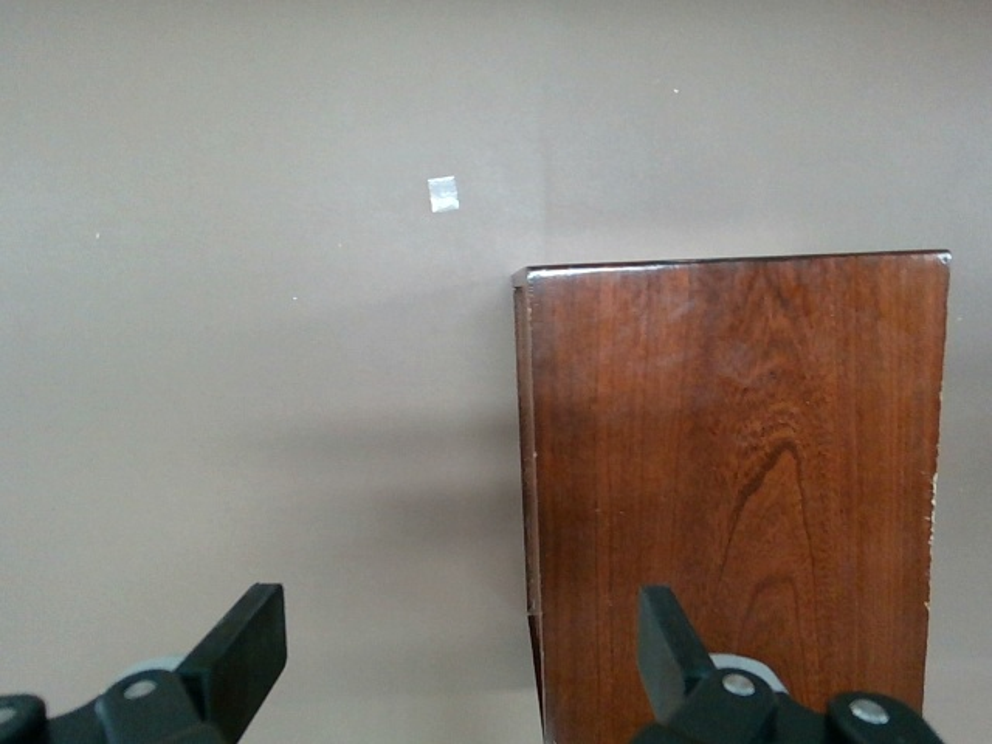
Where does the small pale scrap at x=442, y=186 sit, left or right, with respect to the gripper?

left

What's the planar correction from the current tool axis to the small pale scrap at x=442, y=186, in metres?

left 0.043 m, up 0.202 m

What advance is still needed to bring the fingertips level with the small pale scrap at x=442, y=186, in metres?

0.396 m

